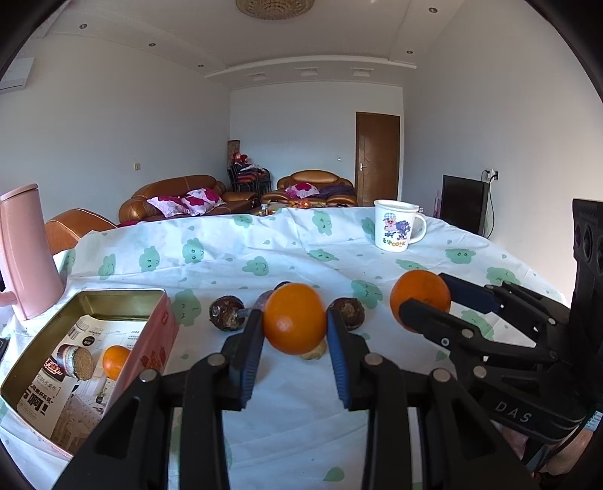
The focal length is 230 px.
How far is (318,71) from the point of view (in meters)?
3.132

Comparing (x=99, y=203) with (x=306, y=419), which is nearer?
(x=306, y=419)

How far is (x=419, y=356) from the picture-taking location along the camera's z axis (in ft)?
0.614

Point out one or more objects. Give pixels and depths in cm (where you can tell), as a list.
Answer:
- tablecloth (264, 248): 45.4 cm
- small jar (77, 362)
- dark round fruit (226, 313): 22.2 cm
- brown door (377, 158): 397.3 cm

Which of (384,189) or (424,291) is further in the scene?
(384,189)

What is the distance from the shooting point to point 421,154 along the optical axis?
2.960 meters

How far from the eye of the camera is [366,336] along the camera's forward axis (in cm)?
22.6

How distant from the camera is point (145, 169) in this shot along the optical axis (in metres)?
2.395

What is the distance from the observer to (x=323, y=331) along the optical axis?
0.370ft

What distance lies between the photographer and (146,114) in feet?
7.069

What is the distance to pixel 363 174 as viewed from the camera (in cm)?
413.7

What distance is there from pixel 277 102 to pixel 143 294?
4886 millimetres

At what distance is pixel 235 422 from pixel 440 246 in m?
0.477

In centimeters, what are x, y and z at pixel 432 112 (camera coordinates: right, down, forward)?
(192.6, -202.8, 231.8)

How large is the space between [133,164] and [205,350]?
3043 mm

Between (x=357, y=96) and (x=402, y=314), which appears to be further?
(x=357, y=96)

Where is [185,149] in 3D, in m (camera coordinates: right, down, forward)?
(-1.753, -1.739, 3.105)

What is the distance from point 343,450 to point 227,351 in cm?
11.3
